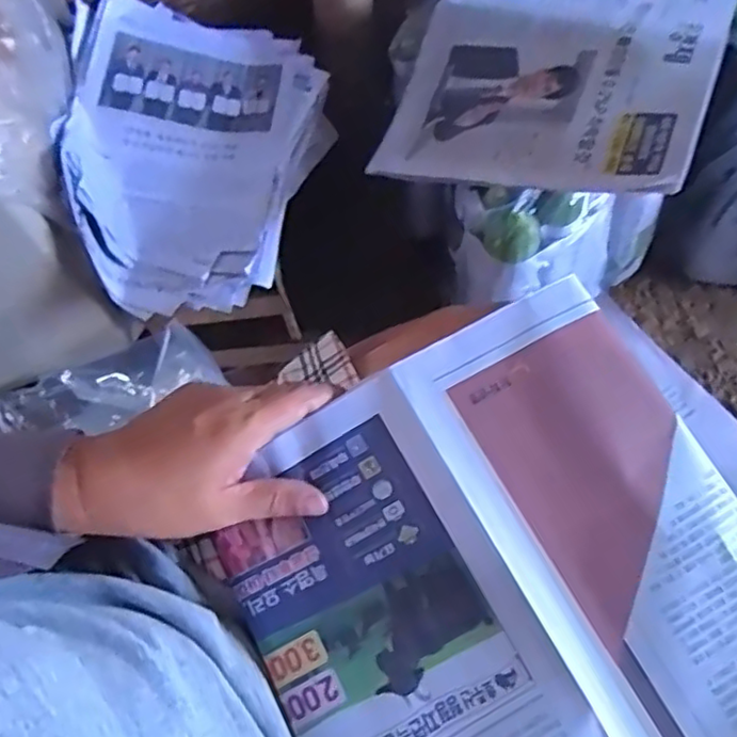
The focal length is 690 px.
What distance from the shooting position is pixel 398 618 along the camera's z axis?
34.6cm

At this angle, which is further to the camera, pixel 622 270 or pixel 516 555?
pixel 622 270

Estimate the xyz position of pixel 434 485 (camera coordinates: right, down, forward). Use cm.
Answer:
(3.6, 6.4, 36.8)

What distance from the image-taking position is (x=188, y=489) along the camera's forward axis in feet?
1.110

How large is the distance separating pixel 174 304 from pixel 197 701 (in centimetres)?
39.5

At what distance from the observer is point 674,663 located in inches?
12.96

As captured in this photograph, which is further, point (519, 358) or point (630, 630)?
point (519, 358)

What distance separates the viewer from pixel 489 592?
346 mm

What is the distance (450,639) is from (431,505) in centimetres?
6.8

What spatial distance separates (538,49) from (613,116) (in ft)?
0.384

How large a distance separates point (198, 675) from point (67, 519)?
9.6 centimetres

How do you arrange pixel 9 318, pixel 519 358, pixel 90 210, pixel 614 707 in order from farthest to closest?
1. pixel 9 318
2. pixel 90 210
3. pixel 519 358
4. pixel 614 707

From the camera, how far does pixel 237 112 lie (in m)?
0.721

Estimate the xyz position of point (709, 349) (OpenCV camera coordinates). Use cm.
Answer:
(40.1, -2.2, 79.1)

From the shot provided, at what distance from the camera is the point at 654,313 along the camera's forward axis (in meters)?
0.824

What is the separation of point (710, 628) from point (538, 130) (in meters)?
0.419

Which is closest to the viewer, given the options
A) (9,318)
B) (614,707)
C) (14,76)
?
(614,707)

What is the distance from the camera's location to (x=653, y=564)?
0.341 m

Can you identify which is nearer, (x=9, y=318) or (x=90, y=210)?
(x=90, y=210)

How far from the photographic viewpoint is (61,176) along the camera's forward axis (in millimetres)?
586

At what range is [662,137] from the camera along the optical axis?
0.537 meters

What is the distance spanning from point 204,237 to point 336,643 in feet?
1.402

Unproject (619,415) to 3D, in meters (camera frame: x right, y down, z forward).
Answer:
(0.135, 0.025, 0.364)
